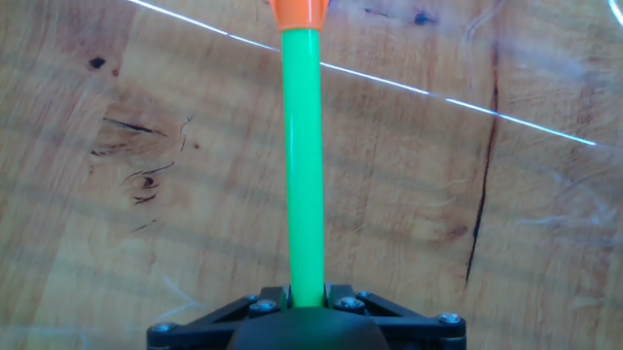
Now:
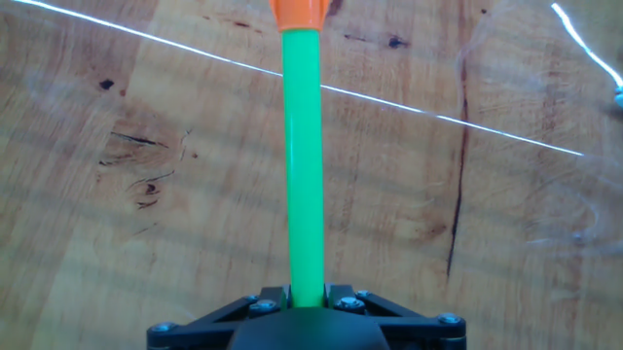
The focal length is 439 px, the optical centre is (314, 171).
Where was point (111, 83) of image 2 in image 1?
[102, 61]
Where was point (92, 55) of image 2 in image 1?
[80, 29]
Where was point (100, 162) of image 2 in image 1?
[93, 152]
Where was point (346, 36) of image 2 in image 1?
[366, 10]
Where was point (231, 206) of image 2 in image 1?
[236, 202]
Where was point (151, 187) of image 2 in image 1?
[148, 180]
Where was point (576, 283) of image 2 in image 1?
[600, 290]
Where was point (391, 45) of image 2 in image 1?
[417, 22]
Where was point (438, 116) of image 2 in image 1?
[465, 105]
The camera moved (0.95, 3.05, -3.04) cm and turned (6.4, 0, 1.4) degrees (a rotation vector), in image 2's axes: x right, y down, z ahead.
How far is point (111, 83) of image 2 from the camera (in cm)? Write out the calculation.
Same point in image 1: (102, 61)
Lens distortion: small
Corrected for the turn = (102, 61) rotated by (-6.4, 0, -1.4) degrees = (104, 117)
Disparity in y = 117 − 83 = 34 px
Pixels from centre = 117 − 171 = -54 px
Depth = (focal length × move down − pixels from centre × move ahead) ÷ disparity = (439 × 3.05 − (-54) × (-3.04)) ÷ 34 = (1338.95 − 164.16) ÷ 34 = 1174.79 ÷ 34 = 34.6 cm
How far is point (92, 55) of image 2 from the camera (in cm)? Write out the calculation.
Same point in image 1: (80, 29)
Lens distortion: small
Corrected for the turn = (80, 29) rotated by (-6.4, 0, -1.4) degrees = (84, 87)
Disparity in y = 87 − 55 = 32 px
Pixels from centre = 87 − 171 = -84 px
Depth = (focal length × move down − pixels from centre × move ahead) ÷ disparity = (439 × 3.05 − (-84) × (-3.04)) ÷ 32 = (1338.95 − 255.36) ÷ 32 = 1083.59 ÷ 32 = 33.9 cm
